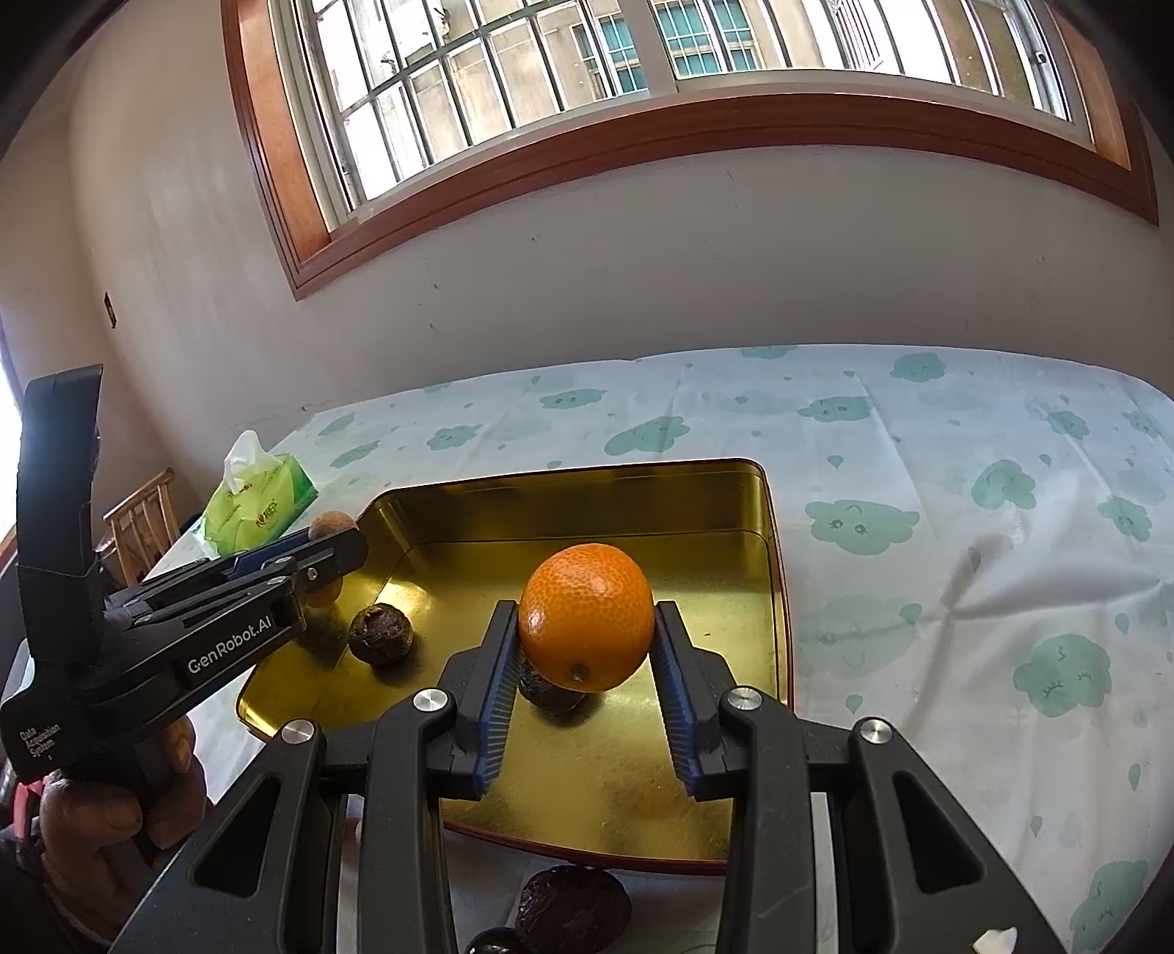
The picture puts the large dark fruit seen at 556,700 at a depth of 176 millimetres.
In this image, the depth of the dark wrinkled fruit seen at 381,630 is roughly 216 millimetres.
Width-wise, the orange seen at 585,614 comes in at 33 millimetres.
